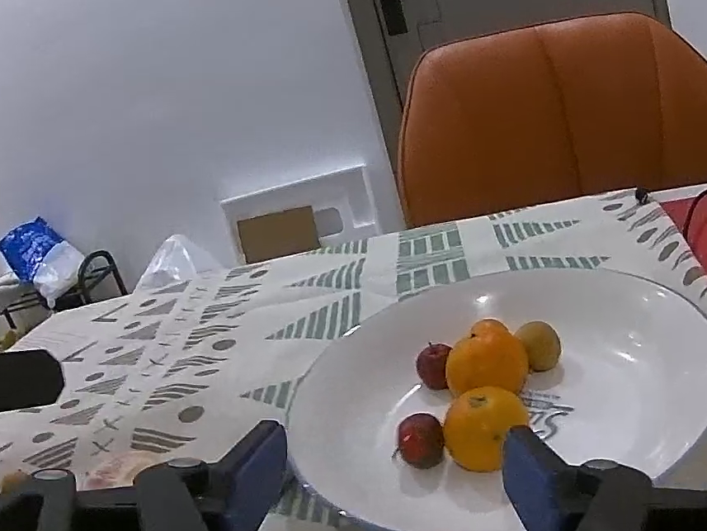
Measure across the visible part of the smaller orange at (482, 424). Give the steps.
Physical size ≈ 3.9 cm
Edge pixels: (458, 464), (504, 390)
Size in pixels = √((504 - 458)² + (464 - 390)²) = 87 px
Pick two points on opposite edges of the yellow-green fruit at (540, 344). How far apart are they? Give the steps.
Physical size ≈ 2.7 cm
Edge pixels: (530, 322), (551, 369)
Size in pixels = √((551 - 530)² + (369 - 322)²) = 51 px
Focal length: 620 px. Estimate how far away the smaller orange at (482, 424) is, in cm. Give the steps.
Distance = focal length × physical size / size in pixels = 620 × 3.9 / 87 = 27.8 cm
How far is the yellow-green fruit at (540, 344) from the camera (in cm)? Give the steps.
Distance = focal length × physical size / size in pixels = 620 × 2.7 / 51 = 32.8 cm
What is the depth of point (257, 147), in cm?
178.0
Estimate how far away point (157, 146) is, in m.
1.80
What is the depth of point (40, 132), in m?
1.79
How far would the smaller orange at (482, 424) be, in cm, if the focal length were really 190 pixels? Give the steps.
Distance = focal length × physical size / size in pixels = 190 × 3.9 / 87 = 8.5 cm
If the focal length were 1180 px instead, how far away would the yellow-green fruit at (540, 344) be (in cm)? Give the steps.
Distance = focal length × physical size / size in pixels = 1180 × 2.7 / 51 = 62.5 cm
